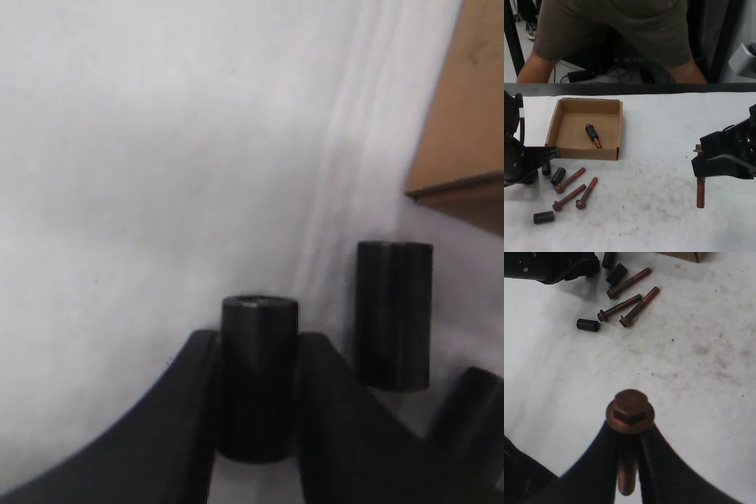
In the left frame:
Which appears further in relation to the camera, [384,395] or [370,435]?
[384,395]

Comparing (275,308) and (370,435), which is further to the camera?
(275,308)

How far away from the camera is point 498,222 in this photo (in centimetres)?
12.5

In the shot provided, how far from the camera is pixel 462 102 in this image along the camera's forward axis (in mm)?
114

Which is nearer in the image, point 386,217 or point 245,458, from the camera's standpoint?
point 245,458

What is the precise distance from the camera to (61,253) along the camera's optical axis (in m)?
0.118

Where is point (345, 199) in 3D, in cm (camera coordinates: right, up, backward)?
(2.4, 1.3, -13.1)

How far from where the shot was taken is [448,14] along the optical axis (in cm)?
13.5

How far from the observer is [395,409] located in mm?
134

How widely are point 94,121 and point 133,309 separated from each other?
44 millimetres

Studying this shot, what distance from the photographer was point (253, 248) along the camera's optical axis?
0.127 metres

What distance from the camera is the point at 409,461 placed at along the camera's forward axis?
7.0cm

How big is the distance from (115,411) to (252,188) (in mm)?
61

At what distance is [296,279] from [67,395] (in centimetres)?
5.9

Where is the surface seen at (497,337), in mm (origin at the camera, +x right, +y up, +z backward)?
(65, -23, -140)

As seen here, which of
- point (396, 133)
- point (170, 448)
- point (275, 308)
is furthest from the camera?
point (396, 133)

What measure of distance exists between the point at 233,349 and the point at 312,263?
3.2 centimetres

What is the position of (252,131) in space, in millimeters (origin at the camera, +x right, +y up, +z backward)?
(0, 30, -126)

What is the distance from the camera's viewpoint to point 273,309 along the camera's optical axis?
4.33 inches

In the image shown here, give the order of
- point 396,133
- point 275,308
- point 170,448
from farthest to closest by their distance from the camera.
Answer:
point 396,133, point 275,308, point 170,448

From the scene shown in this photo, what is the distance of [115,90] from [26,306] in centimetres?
5.3

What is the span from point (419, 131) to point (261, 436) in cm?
8.5

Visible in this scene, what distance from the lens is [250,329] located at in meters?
0.110
